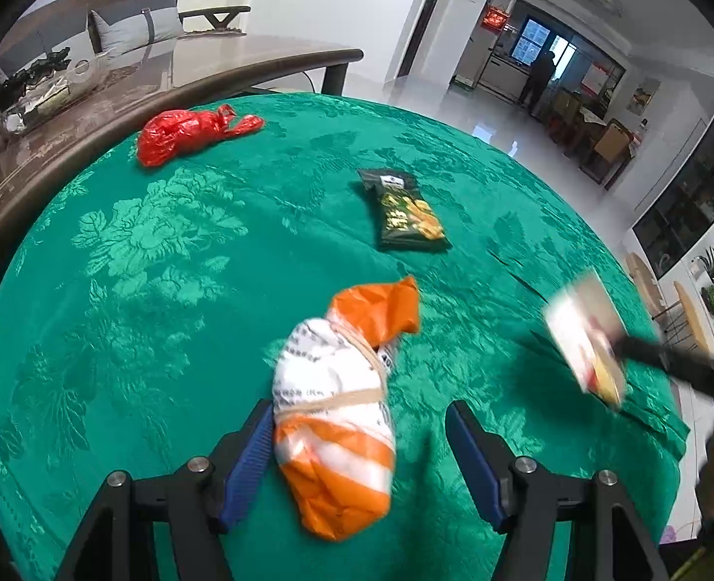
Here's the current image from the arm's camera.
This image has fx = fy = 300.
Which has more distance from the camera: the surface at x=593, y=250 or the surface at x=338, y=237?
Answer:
It would be the surface at x=593, y=250.
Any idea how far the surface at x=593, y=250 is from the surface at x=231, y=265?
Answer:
My estimate is 398 millimeters.
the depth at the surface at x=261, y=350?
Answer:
Approximately 132 millimeters.
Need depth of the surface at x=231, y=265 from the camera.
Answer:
It's roughly 157 millimeters from the lens.
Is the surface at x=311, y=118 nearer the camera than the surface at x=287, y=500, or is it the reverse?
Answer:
The surface at x=287, y=500 is nearer.
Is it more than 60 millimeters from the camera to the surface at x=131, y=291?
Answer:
Yes
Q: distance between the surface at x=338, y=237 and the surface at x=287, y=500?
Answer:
Estimated: 147 millimeters.
